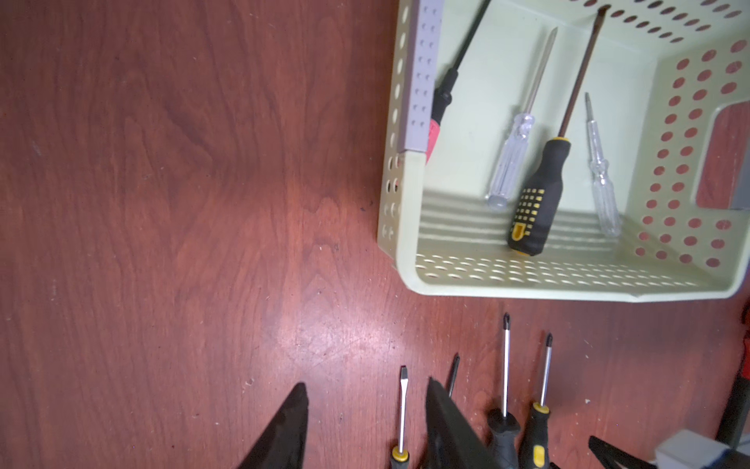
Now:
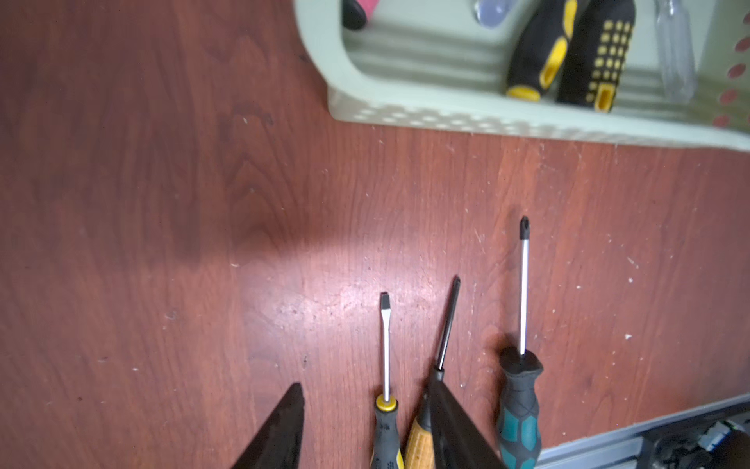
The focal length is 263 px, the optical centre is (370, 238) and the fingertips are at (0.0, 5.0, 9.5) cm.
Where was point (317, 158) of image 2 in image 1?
[365, 271]
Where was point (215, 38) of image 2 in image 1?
[308, 199]
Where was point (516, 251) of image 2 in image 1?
[501, 335]
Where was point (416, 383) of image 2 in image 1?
[422, 438]
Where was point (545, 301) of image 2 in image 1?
[522, 372]
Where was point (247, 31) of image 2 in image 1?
[329, 194]
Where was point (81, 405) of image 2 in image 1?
[172, 451]
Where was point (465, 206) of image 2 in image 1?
[464, 303]
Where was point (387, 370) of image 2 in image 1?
[402, 428]
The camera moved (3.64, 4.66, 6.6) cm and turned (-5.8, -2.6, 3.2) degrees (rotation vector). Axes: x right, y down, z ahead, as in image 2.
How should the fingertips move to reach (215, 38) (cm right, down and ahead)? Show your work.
Match in image 1: (308, 199)
Lens distortion: small
Without the rotation = (308, 199) rotated by (5.8, 2.6, -3.2) degrees = (317, 175)
Parallax in y = 175 − 38 = 137 px
Pixels from centre = 175 − 238 = -63 px
Depth = (focal length × move down − pixels from centre × move ahead) ÷ parallax = (263 × 4.66 − (-63) × 6.6) ÷ 137 = (1225.58 − (-415.8)) ÷ 137 = 1641.38 ÷ 137 = 12.0 cm
Right of the camera ≈ -7.1 cm
Down from the camera ≈ -8.6 cm
From the fingertips = (right, down, depth) − fingertips = (-7.1, -8.6, 12.0) − (0.0, 5.0, 9.5) = (-7.1, -13.6, 2.5) cm
If I closed now, would that point be between the fingertips? no
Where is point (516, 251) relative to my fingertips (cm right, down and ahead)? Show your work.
Match in image 1: (501, 335)
Lens distortion: small, but non-square pixels can throw off triangulation
Depth ≈ 19.4 cm
Right of the camera = (x − centre x) × depth ÷ focal length = (516 − 370) × 19.4 ÷ 263 = 10.8 cm
Down from the camera = (y − centre y) × depth ÷ focal length = (251 − 238) × 19.4 ÷ 263 = 1.0 cm
From the fingertips = (right, down, depth) − fingertips = (10.8, 1.0, 19.4) − (0.0, 5.0, 9.5) = (10.8, -4.0, 9.9) cm
If I closed now, would that point be between the fingertips? no
